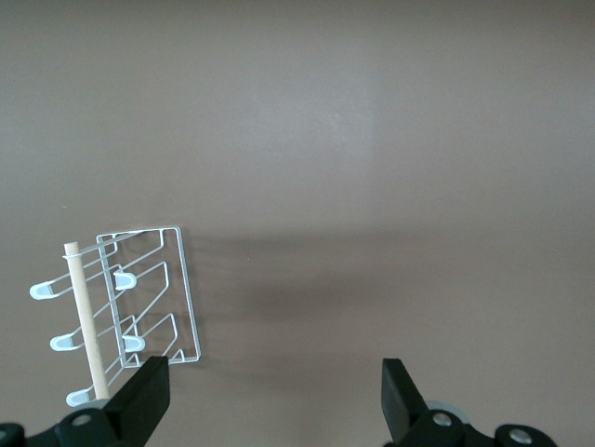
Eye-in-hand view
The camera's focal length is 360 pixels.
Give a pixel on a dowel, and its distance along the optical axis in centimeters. column 86, row 317, 41 cm
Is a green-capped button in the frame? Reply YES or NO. NO
